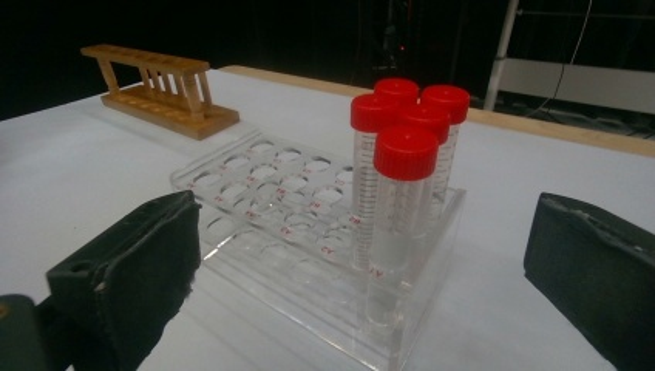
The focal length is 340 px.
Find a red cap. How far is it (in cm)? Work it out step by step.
Location: (405, 142)
Opposite edges: (376, 150), (436, 156)
Apparent size = √((436 - 376)² + (156 - 150)²) = 60 px
Physical size ≈ 2.0 cm
Depth = focal length · physical size / apparent size = 340 · 2.0 / 60 = 11.3 cm
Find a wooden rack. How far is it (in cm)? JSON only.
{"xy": [167, 102], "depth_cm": 48.2}
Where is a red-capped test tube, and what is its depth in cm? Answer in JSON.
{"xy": [374, 108], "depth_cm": 13.5}
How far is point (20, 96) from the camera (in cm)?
87.5
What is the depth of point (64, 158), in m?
0.379
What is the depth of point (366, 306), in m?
0.150
